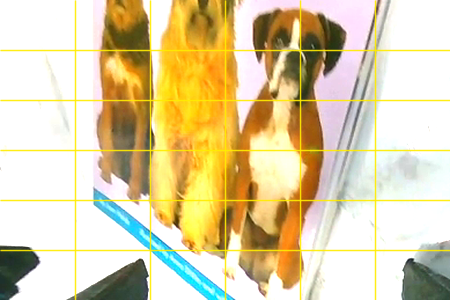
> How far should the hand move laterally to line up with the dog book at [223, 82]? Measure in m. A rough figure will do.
0.02 m to the left
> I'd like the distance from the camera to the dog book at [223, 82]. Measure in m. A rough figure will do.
roughly 0.17 m
